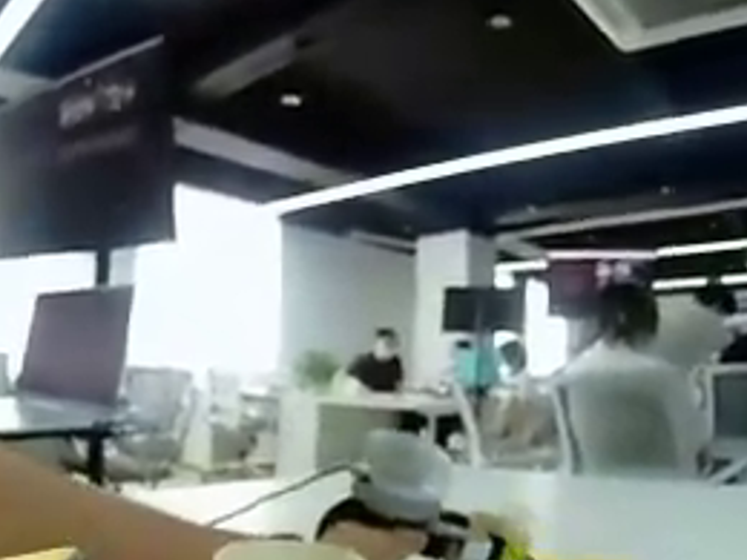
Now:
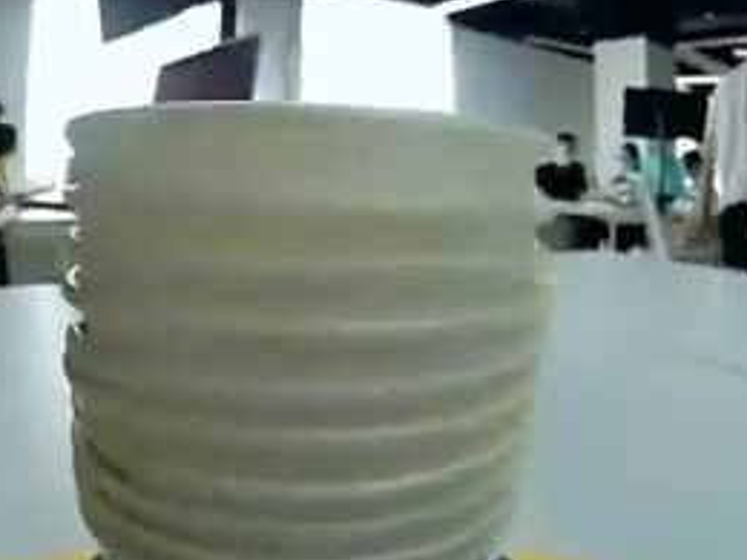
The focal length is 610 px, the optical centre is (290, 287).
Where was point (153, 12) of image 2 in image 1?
[36, 247]
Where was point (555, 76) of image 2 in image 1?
[378, 270]
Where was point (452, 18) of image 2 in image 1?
[284, 218]
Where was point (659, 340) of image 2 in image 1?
hidden
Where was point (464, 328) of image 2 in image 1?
out of view
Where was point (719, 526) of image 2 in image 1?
out of view
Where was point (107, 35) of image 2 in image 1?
out of view
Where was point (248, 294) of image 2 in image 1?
out of view
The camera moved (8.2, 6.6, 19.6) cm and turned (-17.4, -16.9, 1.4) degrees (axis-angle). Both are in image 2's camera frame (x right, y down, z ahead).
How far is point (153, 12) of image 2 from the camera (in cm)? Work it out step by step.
In image 1: (36, 247)
Lens distortion: too large to triangulate
Depth by eye ≈ 102.9 cm
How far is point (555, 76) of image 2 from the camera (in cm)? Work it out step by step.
In image 1: (378, 270)
Lens distortion: too large to triangulate
Depth by eye ≈ 601.8 cm
